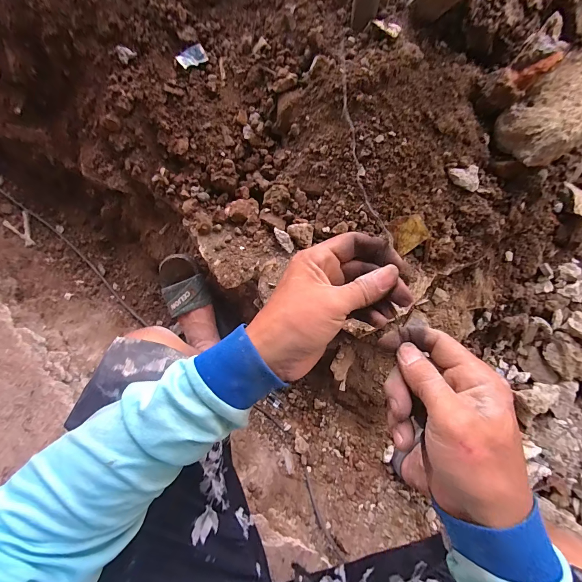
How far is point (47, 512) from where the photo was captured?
0.205 metres

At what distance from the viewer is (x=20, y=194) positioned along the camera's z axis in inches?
40.05

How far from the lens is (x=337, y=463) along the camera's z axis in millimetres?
711

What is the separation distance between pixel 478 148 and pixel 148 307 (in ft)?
2.860

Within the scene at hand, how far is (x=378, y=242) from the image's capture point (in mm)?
242

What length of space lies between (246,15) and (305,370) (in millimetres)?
716

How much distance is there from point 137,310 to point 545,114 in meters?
1.011

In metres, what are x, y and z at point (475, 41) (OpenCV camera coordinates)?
(0.363, -0.492, 0.606)

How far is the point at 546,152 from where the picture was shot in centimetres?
56.0

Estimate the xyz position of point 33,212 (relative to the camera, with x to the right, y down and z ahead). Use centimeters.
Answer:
(-83.6, -25.5, 100.0)

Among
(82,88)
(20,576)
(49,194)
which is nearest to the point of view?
(20,576)

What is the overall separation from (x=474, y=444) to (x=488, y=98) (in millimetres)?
684

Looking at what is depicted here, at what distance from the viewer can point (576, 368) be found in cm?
73.8

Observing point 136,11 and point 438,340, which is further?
point 136,11

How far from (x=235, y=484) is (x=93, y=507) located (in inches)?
8.88

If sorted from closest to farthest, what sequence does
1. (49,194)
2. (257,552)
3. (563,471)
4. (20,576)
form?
1. (20,576)
2. (257,552)
3. (563,471)
4. (49,194)

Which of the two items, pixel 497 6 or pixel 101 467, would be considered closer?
pixel 101 467

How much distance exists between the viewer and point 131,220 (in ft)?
2.664

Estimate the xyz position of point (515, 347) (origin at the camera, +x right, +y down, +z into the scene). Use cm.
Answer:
(56.9, 14.3, 77.9)

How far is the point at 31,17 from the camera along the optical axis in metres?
0.590

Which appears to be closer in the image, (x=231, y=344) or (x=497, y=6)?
(x=231, y=344)

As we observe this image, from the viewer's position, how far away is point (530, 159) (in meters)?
0.583

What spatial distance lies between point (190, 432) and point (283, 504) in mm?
495
